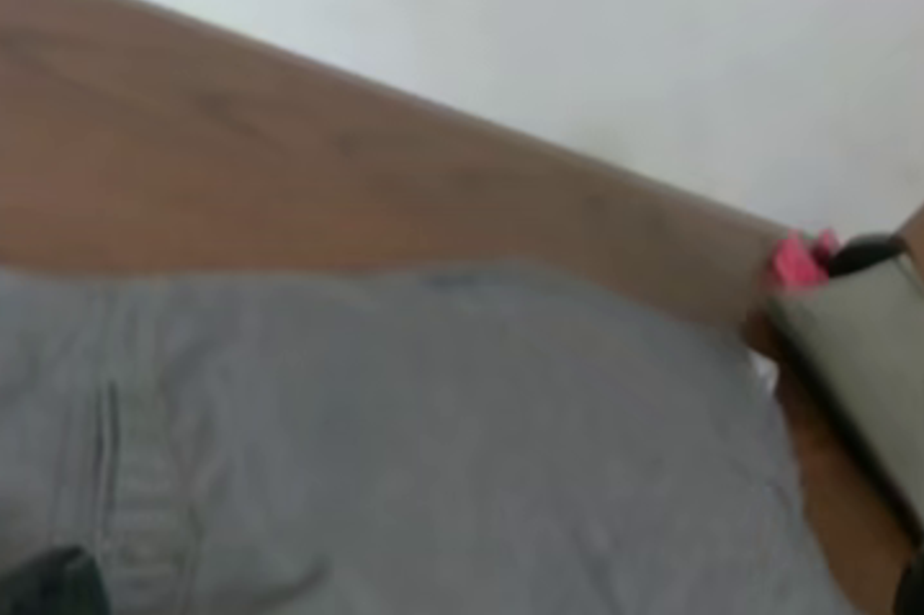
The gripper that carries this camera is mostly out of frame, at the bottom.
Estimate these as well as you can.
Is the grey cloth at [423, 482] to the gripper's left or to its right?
left
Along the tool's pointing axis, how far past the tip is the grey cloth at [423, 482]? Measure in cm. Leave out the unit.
24.8
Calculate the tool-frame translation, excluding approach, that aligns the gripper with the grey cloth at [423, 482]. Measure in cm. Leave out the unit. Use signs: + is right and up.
(-3.9, -18.5)
